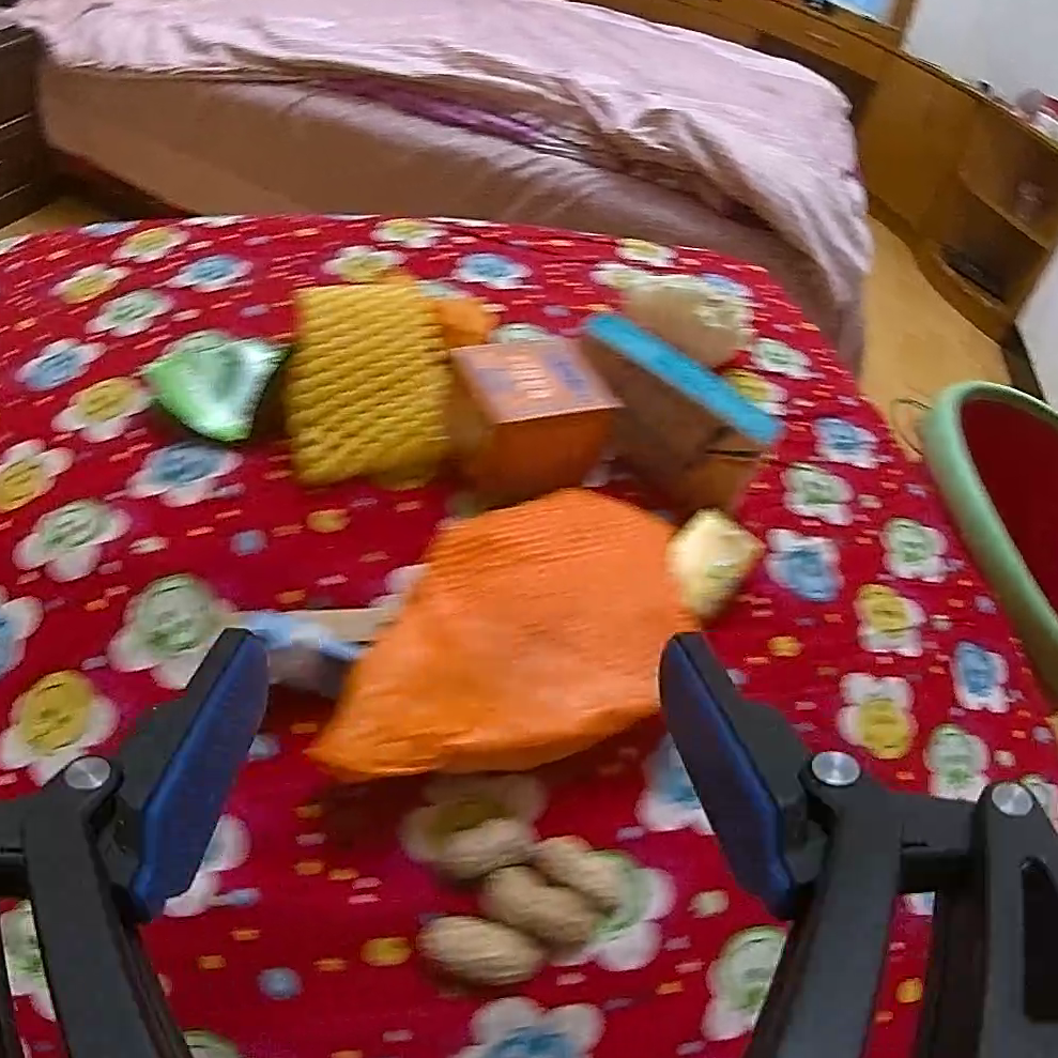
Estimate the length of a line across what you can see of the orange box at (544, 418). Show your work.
Physical span: about 6.2 cm
Edge pixels: (448, 426), (615, 413)
Span in the image = sqrt((615 - 448)^2 + (426 - 413)^2) = 168 px
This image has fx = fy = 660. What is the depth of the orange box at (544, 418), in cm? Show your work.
Depth = focal length * physical span / span in the image = 660 * 6.2 / 168 = 24.4 cm
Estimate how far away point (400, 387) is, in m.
0.256
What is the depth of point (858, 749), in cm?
19.5
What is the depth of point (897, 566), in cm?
25.9
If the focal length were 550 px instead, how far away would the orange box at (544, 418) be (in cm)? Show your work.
Depth = focal length * physical span / span in the image = 550 * 6.2 / 168 = 20.3 cm
